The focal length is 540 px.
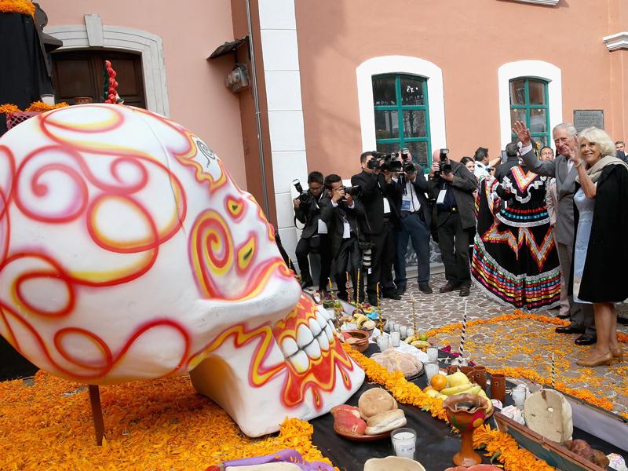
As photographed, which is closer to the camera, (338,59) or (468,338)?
(468,338)

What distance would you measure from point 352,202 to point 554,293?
7.81 feet

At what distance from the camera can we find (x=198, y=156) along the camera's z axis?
2.37 meters

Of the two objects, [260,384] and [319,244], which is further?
[319,244]

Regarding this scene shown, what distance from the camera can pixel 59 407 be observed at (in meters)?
3.14

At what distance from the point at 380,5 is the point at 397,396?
22.1 ft

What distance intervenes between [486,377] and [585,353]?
1.49 metres

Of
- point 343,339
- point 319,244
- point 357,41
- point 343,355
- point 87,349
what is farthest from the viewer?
point 357,41

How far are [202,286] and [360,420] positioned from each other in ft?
3.48

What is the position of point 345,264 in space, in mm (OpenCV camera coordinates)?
(372, 343, 6441)

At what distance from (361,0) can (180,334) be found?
7.03 meters

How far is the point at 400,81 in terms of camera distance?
8500mm

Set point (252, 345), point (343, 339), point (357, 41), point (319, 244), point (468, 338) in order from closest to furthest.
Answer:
point (252, 345) → point (343, 339) → point (468, 338) → point (319, 244) → point (357, 41)

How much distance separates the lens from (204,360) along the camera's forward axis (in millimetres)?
2711

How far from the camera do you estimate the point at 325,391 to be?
113 inches

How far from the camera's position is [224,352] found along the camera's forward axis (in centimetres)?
250

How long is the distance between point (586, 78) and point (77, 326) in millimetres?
10620

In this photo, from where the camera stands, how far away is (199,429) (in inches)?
106

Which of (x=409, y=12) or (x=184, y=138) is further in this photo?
(x=409, y=12)

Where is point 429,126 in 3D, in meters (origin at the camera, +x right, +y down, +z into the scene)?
(1.87, -1.77, 8.74)

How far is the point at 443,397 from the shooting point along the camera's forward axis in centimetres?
289

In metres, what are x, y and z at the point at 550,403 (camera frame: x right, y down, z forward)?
(1.05, 0.75, 2.39)

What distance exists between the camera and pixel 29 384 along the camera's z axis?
3938mm
